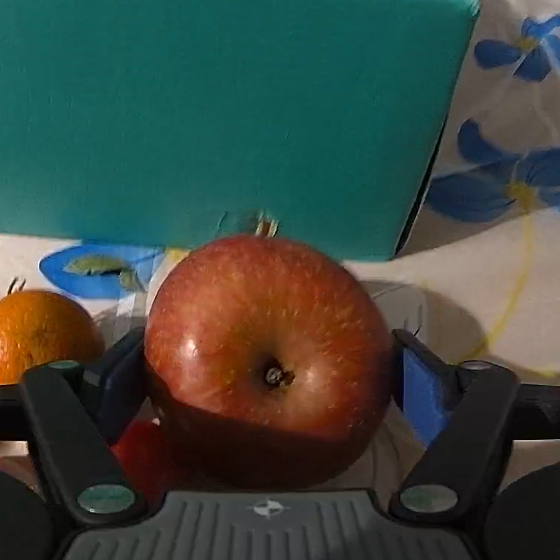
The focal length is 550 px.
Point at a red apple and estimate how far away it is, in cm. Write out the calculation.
Pixel: (266, 353)
Opposite edges: (146, 361), (392, 361)
Span in the image = 392 - 146 = 246 px
Physical span ≈ 5.3 cm
Depth = focal length · physical span / span in the image = 550 · 5.3 / 246 = 11.8 cm
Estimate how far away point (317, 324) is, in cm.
11.1
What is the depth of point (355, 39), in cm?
13.1
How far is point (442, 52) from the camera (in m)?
0.132
